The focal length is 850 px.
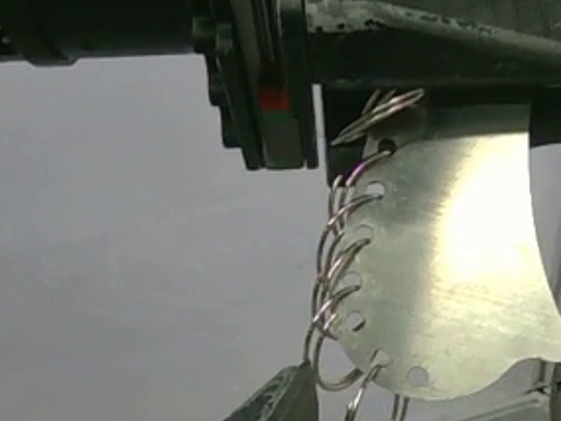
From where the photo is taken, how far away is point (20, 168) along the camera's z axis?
58.2cm

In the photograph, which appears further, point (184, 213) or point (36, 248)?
point (184, 213)

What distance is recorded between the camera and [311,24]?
0.149 metres

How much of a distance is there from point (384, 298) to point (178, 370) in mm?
526

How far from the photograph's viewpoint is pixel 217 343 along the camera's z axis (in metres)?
0.688

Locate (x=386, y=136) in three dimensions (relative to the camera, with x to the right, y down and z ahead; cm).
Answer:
(2.3, -1.6, 18.2)

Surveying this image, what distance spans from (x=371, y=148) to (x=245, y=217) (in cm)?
48.9

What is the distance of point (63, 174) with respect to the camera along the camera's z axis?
595 mm

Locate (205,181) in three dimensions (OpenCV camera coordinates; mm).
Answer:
(-51, -20, 645)

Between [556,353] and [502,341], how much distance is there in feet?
0.037

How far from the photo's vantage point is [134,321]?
2.129 ft

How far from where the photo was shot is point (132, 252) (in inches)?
24.95

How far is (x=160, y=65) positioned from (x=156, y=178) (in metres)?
0.077

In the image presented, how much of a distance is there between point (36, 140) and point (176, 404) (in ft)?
0.765

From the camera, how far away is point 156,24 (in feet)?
0.607

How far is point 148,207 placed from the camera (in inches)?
24.77

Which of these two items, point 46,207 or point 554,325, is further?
point 46,207

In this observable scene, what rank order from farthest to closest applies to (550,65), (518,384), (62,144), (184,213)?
(518,384) → (184,213) → (62,144) → (550,65)

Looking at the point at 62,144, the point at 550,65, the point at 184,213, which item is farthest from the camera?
the point at 184,213

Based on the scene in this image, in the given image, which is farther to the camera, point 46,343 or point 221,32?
point 46,343

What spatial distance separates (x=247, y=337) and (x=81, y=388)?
0.431 ft

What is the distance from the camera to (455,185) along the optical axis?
0.177 m

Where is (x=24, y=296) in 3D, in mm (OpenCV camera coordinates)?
(-167, 59, 606)
